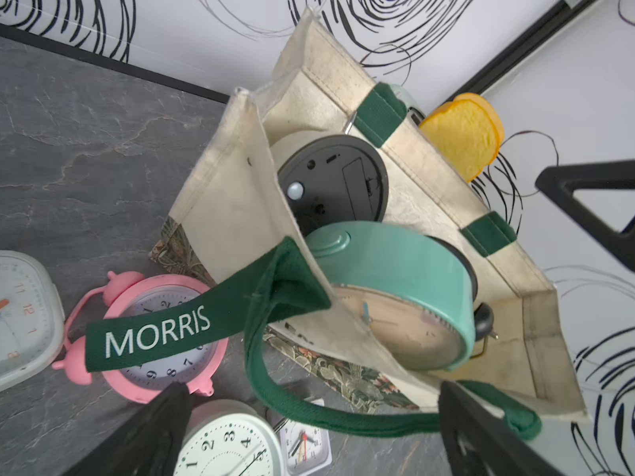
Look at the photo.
[INFO] distant one of point (11, 361), point (3, 203): point (3, 203)
[INFO] point (251, 424) depth value: 242 mm
[INFO] point (237, 204) camera depth: 163 mm
[INFO] point (237, 204) to point (228, 461) straight line: 207 mm
[INFO] camera-to-point (228, 461) distance: 222 mm
[INFO] greater camera distance (point (3, 403), point (112, 215)): point (112, 215)
[INFO] real distance point (3, 203) to point (11, 361): 140 mm
